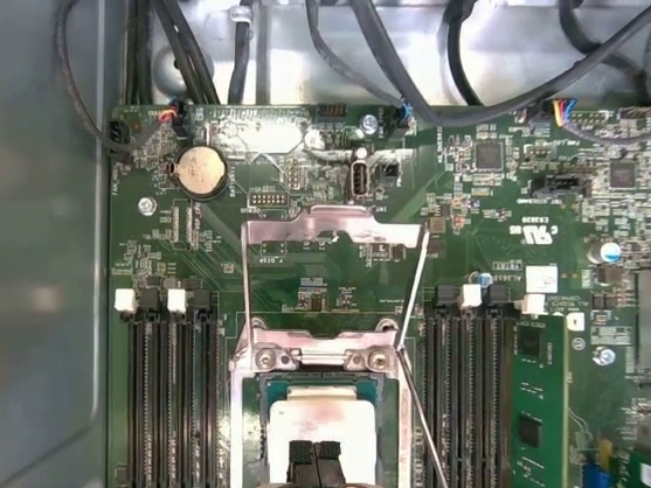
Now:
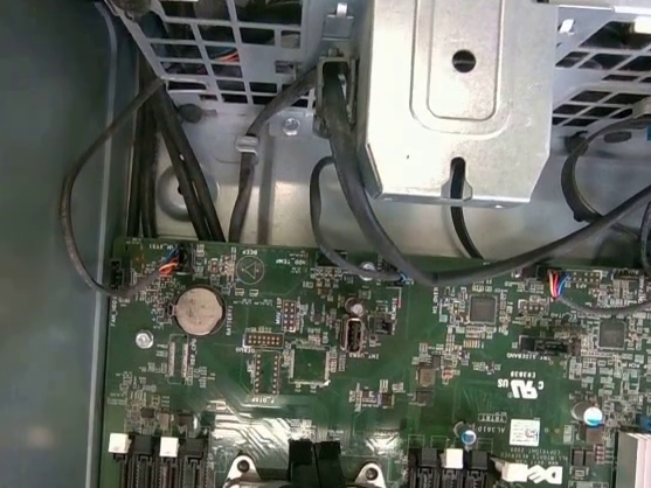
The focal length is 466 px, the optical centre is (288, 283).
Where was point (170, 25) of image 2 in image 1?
out of view
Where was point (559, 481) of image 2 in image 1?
[581, 328]
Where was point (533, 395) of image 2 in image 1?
[547, 240]
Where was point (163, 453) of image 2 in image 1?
[171, 308]
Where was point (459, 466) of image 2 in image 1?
[478, 303]
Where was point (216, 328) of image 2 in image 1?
[220, 187]
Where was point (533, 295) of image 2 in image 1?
[539, 140]
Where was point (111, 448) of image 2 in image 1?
[118, 307]
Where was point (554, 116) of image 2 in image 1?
out of view
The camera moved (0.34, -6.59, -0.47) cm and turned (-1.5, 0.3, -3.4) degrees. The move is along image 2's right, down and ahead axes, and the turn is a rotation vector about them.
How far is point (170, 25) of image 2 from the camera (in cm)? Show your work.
Same point in image 1: out of view, so can't triangulate
Depth ≈ 14.5 cm
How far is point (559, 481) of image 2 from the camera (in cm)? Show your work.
Same point in image 1: (581, 328)
Lens distortion: small
Without the rotation = (581, 328) rotated by (1.5, -0.3, 3.4) degrees = (574, 333)
Parallax in y = 333 - 481 = -148 px
Pixels from centre = 333 - 283 = 50 px
Depth = (focal length * move down - pixels from centre * move ahead) / parallax = (466 * (-6.59) - 50 * (-0.47)) / (-148) = (-3070.94 - (-23.5)) / (-148) = -3047.44 / (-148) = 20.6 cm
